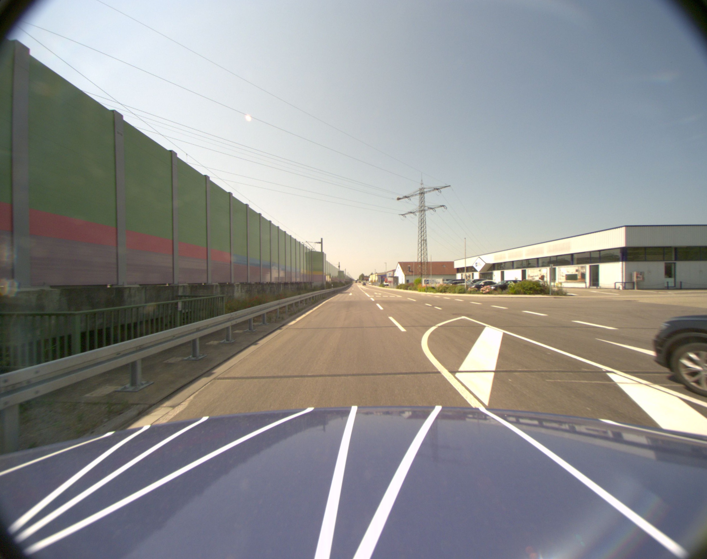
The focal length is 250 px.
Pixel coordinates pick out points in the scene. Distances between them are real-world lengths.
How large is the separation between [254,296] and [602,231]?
36338mm

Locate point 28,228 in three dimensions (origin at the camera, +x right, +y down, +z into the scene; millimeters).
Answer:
(-6347, -1038, 4830)

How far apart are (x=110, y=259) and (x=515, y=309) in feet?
54.1

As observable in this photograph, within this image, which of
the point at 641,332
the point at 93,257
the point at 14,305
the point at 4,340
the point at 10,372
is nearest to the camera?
the point at 10,372

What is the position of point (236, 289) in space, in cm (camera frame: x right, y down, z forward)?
(-598, 36, 1258)

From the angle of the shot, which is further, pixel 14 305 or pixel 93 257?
pixel 93 257

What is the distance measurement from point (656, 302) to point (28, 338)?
26664mm

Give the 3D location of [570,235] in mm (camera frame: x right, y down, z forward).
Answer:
(27434, -5966, 31556)

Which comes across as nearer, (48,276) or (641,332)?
(48,276)

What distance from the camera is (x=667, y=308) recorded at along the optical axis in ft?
43.1

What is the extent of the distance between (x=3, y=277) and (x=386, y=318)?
945 cm

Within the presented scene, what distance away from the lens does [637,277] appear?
25.3 metres

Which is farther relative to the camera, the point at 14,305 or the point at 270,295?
the point at 270,295

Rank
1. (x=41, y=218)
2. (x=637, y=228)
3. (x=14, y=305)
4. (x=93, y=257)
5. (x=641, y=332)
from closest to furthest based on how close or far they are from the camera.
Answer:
(x=14, y=305) → (x=41, y=218) → (x=93, y=257) → (x=641, y=332) → (x=637, y=228)

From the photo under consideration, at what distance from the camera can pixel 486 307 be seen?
1414 cm

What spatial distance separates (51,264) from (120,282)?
1530 mm

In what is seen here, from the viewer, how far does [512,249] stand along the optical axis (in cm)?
4348

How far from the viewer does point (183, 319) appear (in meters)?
6.36

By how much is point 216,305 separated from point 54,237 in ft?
12.3

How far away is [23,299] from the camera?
4501 mm

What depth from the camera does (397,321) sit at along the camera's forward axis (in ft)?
30.2

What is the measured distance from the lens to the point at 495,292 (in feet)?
82.9

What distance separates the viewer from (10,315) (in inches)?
171
